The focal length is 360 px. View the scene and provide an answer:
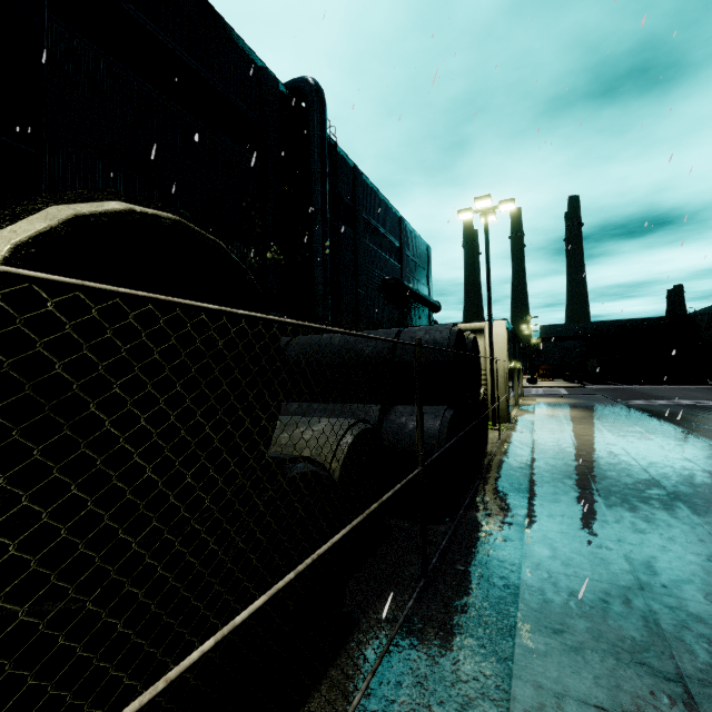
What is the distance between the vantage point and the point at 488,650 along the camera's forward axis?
3.47 meters

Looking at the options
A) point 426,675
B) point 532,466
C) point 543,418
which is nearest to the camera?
point 426,675

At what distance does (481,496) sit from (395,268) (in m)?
22.2

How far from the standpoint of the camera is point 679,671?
297 cm

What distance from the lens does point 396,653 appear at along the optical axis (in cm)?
342

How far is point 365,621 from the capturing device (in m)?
3.86

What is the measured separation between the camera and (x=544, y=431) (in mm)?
14227

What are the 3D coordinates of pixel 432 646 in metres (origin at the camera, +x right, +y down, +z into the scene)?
(0.75, 2.86, 3.49)

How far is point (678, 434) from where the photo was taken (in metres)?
12.9

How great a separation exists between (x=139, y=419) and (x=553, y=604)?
15.5 feet

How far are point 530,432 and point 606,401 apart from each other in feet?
47.2

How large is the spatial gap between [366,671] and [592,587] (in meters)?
2.79

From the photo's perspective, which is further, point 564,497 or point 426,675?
point 564,497

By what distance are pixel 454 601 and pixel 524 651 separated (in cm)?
104

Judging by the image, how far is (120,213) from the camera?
1802 millimetres

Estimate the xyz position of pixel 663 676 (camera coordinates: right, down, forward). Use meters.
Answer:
(2.52, 2.63, 2.92)

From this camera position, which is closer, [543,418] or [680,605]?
[680,605]

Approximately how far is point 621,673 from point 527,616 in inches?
32.6

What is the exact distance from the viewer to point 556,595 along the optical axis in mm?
3988

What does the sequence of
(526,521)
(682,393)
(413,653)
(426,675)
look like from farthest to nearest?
(682,393) → (526,521) → (413,653) → (426,675)

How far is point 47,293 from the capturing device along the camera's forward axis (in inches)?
135

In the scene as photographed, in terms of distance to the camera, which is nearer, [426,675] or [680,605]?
[426,675]

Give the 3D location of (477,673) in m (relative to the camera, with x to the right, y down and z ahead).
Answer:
(1.10, 2.86, 3.20)
